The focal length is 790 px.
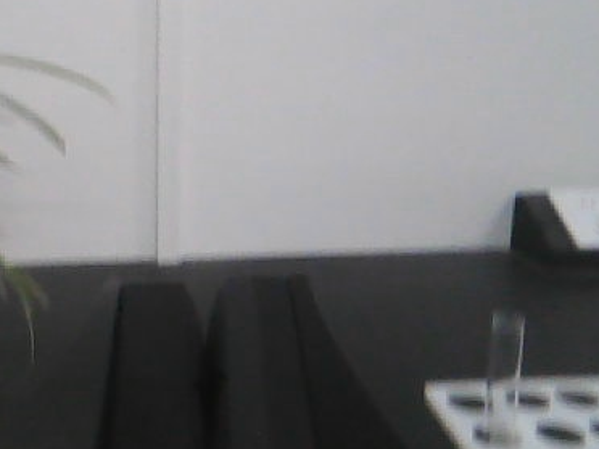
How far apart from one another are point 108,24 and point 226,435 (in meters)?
0.816

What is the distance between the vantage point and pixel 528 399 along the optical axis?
462mm

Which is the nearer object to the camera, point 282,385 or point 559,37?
point 282,385

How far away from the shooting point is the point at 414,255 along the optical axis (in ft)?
3.289

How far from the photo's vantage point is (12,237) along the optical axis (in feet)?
2.877

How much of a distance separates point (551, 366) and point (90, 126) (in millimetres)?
517

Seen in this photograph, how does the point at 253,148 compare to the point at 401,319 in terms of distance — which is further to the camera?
the point at 253,148

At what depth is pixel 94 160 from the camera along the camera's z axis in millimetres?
878

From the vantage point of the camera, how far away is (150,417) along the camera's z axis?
0.297 ft

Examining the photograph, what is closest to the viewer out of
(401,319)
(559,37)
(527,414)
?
(527,414)

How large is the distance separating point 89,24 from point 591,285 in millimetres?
623

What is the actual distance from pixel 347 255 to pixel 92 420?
2.972 feet

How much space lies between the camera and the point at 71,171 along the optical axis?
874 millimetres

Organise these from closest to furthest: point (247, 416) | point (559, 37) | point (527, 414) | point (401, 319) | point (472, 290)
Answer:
point (247, 416)
point (527, 414)
point (401, 319)
point (472, 290)
point (559, 37)

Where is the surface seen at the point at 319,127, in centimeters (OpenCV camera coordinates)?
(2.5, -11.4, 94.2)

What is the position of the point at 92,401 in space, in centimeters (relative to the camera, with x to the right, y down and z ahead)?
(-2.3, 1.9, 8.8)

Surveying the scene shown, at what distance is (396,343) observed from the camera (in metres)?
0.751

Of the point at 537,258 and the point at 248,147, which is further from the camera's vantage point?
the point at 537,258

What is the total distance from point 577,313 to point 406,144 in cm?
26.4

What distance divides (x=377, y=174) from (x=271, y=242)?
153 mm

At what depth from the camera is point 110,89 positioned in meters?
0.860

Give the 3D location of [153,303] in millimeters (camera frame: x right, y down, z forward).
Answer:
(-21, 11, 114)

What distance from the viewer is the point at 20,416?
0.086 m
